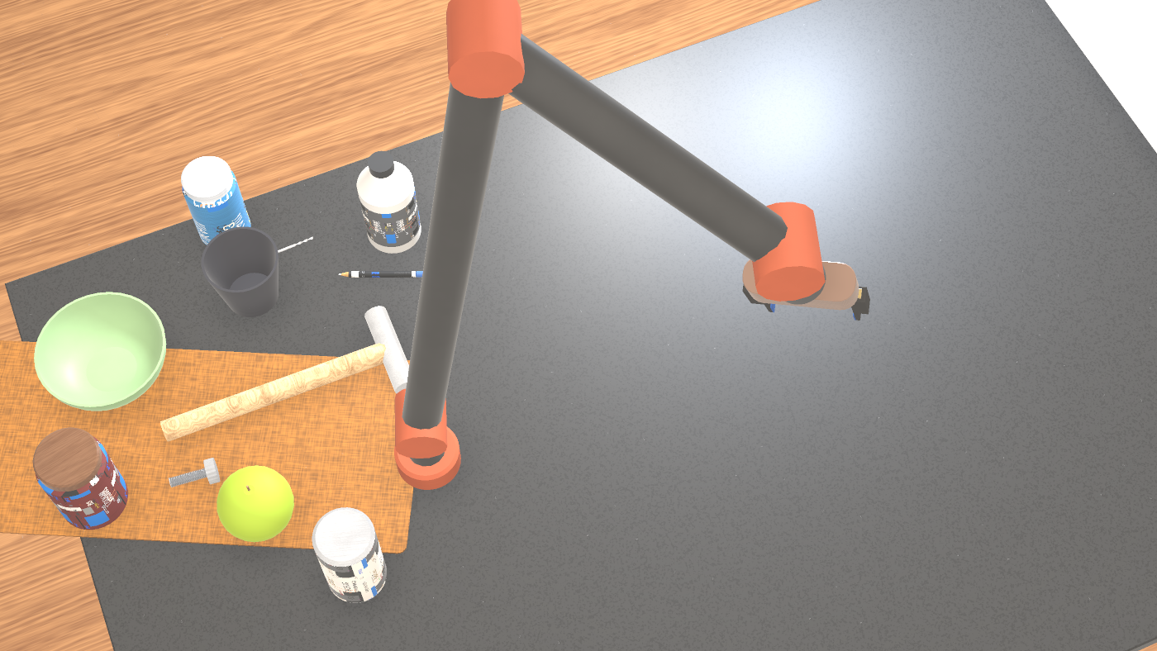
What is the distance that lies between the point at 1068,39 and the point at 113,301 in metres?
1.279

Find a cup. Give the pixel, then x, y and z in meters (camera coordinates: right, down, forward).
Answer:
(243, 269), at (-0.410, -0.068, 1.981)

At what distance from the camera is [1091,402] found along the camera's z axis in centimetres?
190.2

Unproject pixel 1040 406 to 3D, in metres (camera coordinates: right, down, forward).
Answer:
(0.541, 0.095, 1.900)

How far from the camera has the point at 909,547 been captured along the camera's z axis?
1.816 m

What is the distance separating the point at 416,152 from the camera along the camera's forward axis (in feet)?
6.823

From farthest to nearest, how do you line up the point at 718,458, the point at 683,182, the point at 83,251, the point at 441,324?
the point at 83,251, the point at 718,458, the point at 441,324, the point at 683,182

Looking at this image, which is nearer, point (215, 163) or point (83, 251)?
point (215, 163)

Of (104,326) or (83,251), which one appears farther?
(83,251)

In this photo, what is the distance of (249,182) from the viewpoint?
2809mm

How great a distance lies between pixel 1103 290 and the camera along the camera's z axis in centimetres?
197.5

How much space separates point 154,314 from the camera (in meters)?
1.899

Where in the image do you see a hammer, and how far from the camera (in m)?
(302, 380), 1.892 m

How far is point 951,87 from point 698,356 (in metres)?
0.527

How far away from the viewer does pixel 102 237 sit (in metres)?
2.757

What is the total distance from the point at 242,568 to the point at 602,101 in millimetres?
825

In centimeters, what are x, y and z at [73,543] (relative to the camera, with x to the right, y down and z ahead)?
(-77.6, 33.5, 249.0)

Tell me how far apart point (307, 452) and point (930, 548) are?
0.718 m

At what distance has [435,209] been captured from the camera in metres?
1.393
